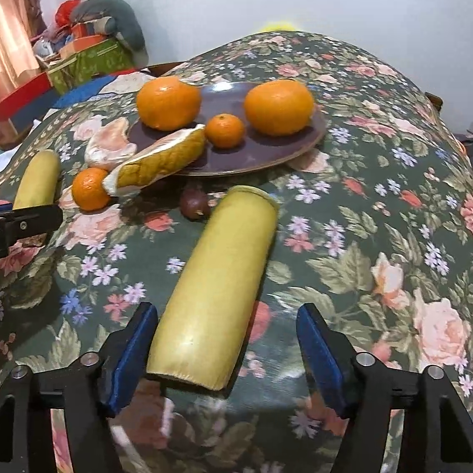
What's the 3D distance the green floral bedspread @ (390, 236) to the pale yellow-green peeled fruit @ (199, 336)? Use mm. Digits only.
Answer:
140
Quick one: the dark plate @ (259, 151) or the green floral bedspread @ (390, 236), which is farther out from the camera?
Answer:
dark plate
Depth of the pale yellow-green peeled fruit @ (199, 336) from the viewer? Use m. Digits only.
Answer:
0.096
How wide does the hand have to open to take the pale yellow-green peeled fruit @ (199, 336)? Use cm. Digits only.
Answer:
3.6
